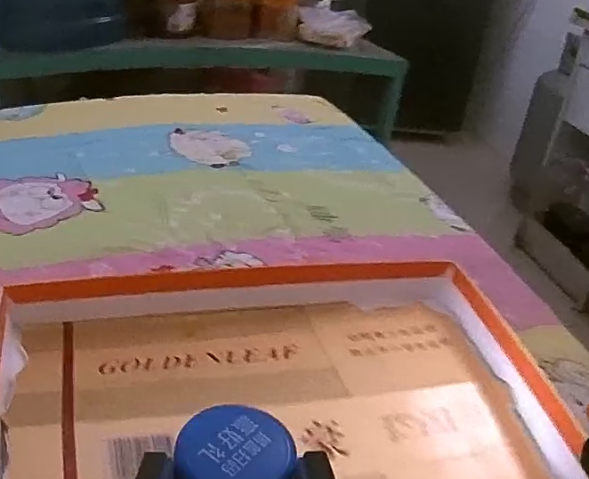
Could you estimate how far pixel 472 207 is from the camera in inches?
72.05

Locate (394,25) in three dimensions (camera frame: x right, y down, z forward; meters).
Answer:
(0.396, -0.834, 1.983)

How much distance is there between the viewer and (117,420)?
246 millimetres

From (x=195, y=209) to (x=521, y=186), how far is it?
1.61 metres

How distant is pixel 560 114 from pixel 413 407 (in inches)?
55.19

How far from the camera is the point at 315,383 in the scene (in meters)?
0.29

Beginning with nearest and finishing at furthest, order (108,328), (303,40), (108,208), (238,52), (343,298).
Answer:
(108,328), (343,298), (108,208), (238,52), (303,40)

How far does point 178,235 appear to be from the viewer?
1.342ft

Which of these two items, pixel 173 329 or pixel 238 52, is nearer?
pixel 173 329

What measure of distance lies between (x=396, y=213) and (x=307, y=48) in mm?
642

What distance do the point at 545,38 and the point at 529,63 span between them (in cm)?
13.8

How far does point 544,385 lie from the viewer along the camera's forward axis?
28.7cm

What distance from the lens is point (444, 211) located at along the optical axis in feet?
1.73

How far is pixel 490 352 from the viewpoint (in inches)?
13.11

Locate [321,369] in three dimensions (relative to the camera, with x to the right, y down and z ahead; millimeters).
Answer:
(16, 74, 306)

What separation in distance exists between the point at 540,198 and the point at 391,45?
2.826 ft

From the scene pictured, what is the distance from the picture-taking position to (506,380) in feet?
1.04

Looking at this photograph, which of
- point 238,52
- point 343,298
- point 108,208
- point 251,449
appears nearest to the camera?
point 251,449

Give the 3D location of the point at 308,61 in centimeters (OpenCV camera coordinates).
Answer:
(3.2, -34.4, 101.9)

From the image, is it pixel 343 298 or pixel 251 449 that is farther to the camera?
pixel 343 298

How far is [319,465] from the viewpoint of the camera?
109mm

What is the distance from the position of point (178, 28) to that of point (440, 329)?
0.82 metres

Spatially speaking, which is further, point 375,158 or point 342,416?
point 375,158
